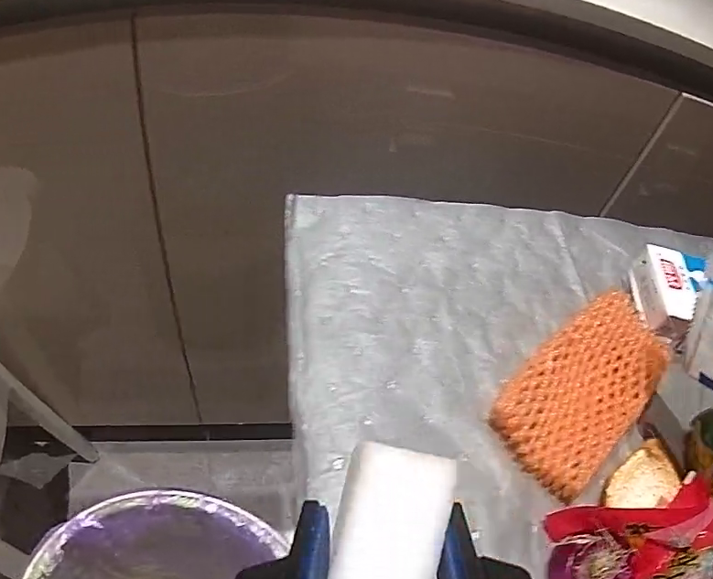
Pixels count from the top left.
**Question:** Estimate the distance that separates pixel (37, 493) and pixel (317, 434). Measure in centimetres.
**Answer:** About 88.3 centimetres, straight-line.

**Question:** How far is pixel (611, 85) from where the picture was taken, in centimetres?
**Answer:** About 42.4 centimetres.

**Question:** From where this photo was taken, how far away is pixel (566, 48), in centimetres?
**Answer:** It's 39.7 centimetres away.

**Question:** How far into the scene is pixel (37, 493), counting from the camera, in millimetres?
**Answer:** That's 888 millimetres.

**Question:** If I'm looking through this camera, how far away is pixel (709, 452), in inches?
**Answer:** That's 11.1 inches.

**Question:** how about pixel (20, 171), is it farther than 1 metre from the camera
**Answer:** no

